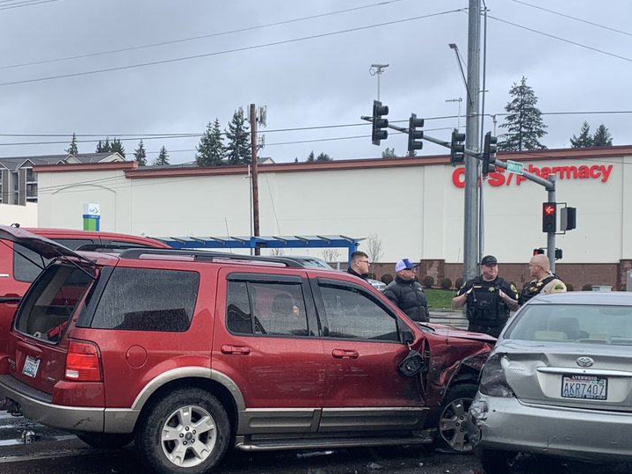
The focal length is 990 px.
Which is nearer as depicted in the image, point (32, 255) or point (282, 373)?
point (282, 373)

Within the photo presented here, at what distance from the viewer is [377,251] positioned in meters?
52.6

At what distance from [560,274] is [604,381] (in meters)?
43.8

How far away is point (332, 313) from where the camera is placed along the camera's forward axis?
322 inches

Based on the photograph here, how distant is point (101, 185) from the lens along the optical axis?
197ft

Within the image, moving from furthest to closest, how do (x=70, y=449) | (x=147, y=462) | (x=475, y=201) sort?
(x=475, y=201) → (x=70, y=449) → (x=147, y=462)

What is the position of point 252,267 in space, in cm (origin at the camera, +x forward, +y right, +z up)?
(794, -51, -25)

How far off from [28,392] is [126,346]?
99 cm

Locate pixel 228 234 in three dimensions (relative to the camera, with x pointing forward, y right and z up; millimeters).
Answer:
(55953, -4931, 150)

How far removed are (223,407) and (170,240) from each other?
1481 inches

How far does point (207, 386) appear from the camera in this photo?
7539mm

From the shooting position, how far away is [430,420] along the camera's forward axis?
337 inches

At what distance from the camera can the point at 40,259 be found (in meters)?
9.41

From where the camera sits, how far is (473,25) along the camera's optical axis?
24.7 metres

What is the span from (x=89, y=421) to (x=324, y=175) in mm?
47820

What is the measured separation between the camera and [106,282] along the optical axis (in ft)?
23.7

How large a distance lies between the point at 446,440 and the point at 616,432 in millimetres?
2124

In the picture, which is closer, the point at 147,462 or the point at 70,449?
the point at 147,462

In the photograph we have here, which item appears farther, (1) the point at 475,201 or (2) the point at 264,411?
(1) the point at 475,201

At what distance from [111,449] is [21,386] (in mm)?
1283

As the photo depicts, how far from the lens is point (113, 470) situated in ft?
25.5

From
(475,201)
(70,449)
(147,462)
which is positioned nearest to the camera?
(147,462)

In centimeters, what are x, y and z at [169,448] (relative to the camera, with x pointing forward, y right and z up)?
(734, -111, -160)
